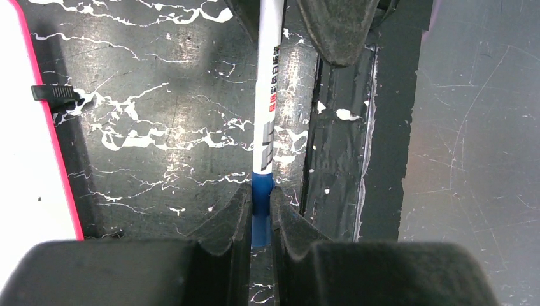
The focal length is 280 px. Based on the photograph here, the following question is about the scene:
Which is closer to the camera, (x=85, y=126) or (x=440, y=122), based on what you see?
(x=85, y=126)

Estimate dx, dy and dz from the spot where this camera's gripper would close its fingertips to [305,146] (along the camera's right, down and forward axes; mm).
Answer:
(48, -28, 161)

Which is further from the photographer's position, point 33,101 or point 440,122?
point 440,122

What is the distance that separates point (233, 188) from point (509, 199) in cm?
35.7

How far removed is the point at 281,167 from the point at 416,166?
0.549 ft

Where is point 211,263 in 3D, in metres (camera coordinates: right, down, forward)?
(-0.008, 0.017, 0.043)

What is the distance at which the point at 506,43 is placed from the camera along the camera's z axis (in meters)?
0.346

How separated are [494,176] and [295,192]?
26.3 centimetres

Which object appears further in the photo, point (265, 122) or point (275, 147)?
point (275, 147)

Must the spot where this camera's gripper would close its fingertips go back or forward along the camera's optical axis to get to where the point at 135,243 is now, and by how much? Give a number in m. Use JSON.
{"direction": "back", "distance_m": 0.116}

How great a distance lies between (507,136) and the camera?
13.78 inches

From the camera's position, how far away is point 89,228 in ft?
0.921

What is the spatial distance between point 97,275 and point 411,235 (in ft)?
1.214

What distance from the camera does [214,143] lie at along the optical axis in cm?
29.6

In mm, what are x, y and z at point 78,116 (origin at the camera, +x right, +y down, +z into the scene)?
(-189, -40, 276)

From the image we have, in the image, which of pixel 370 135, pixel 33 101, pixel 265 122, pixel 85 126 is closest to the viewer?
pixel 265 122

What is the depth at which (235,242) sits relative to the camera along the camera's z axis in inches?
2.81

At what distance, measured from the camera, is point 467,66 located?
1.110 feet

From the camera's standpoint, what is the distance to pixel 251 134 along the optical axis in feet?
0.990

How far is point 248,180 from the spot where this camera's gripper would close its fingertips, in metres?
0.154

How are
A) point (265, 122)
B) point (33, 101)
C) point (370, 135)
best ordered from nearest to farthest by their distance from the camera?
point (265, 122) → point (33, 101) → point (370, 135)

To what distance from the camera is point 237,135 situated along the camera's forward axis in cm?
30.0

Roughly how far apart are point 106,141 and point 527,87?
0.514 m

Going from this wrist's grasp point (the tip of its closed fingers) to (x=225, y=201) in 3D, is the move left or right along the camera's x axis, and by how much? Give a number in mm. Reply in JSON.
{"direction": "left", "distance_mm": 40}

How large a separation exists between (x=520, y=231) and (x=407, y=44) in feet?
0.940

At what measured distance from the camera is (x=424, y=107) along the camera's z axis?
33.0cm

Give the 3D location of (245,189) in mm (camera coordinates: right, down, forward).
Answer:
(-9, 15, 129)
